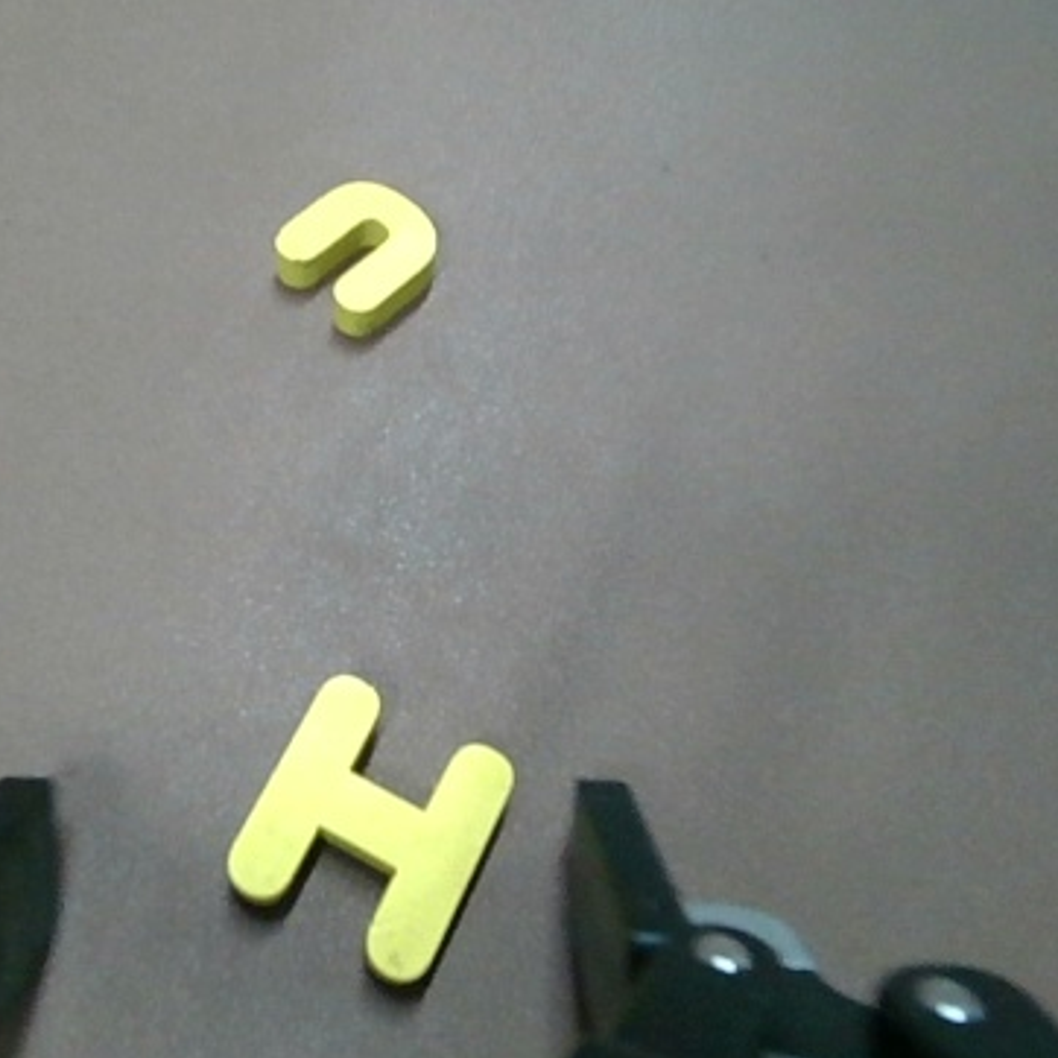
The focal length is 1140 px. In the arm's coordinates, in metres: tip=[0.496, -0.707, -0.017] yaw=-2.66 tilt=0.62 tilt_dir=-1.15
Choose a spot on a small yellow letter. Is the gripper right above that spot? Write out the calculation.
Small yellow letter: pixel (358, 255)
Going straight down, the gripper lands at: (312, 855)
Gap right in the image ≈ 0.007 m
Gap up in the image ≈ 0.101 m
Image right, in the arm's axes = (cos(yaw), sin(yaw)) = (cos(-2.66), sin(-2.66)) = (-0.886, -0.463)
Image up, in the arm's axes = (-sin(yaw), cos(yaw)) = (0.463, -0.886)
Move = gap right × image right + gap up × image up = 0.007 × (-0.886, -0.463) + 0.101 × (0.463, -0.886) = (0.041, -0.093) m
Target = tip + move = (0.496, -0.707) + (0.041, -0.093) = (0.537, -0.800) m
Distance to move = √(0.041² + (-0.093)²) = 0.102 m
Lined up (within 0.02 m)? 0.102 ≥ 0.02, so no
